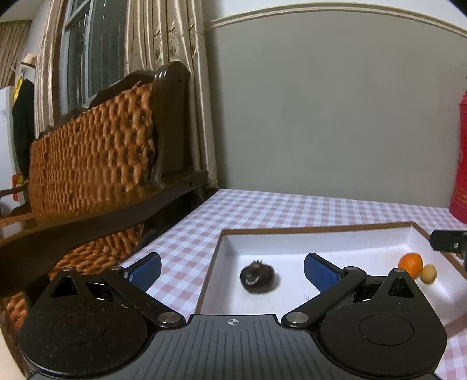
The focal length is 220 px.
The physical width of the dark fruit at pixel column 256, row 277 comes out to 43 mm.
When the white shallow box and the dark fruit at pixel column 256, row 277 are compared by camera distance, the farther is the white shallow box.
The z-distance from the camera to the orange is 214 mm.
